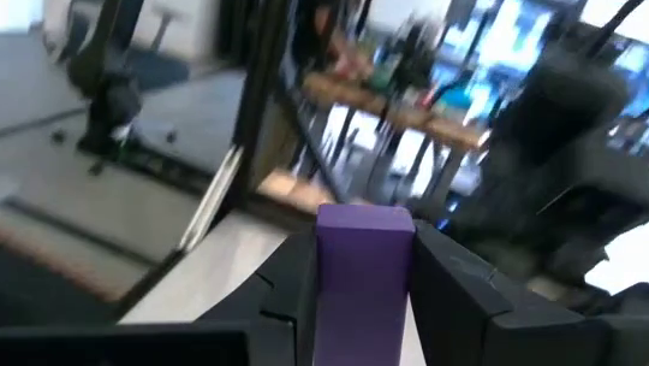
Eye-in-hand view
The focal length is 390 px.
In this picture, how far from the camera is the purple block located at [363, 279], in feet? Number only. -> 0.3
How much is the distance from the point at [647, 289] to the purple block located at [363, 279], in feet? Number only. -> 0.6
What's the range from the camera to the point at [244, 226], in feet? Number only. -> 1.9
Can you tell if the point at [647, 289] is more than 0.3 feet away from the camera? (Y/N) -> Y
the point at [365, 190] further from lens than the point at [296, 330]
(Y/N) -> Y
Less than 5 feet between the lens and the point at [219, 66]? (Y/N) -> N
